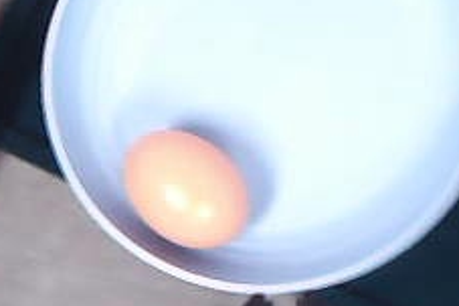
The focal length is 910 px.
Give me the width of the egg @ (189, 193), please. 5.0 cm
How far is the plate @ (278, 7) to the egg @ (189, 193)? About 10.6 cm.
